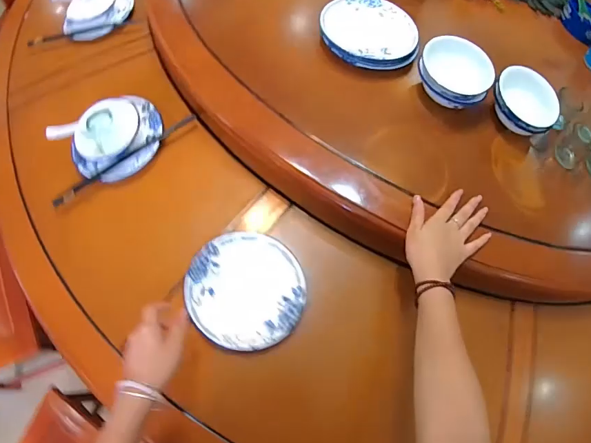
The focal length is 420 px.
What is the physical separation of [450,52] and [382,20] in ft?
0.49

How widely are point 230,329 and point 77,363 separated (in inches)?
9.24

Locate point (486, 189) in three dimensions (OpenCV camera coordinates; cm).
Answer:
(27.8, -4.9, 57.1)

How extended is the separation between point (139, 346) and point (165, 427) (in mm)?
142

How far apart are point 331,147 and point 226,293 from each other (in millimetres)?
250

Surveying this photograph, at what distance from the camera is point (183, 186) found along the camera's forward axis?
2.033ft

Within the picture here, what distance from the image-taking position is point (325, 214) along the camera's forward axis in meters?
0.58

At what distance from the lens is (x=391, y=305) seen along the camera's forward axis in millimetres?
578

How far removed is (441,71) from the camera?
56.1 centimetres

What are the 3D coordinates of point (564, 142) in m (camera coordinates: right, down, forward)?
(0.463, -0.141, 0.612)

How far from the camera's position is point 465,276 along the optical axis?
0.54m

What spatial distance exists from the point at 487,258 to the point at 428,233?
10.6 centimetres

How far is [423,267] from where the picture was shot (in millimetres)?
488

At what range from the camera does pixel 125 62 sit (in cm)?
77.7

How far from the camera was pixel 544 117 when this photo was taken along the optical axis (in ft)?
1.84

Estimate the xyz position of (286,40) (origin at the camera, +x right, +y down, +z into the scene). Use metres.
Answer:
(-0.011, -0.300, 0.655)

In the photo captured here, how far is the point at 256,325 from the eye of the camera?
0.55 meters

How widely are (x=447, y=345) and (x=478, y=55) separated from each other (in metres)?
0.42
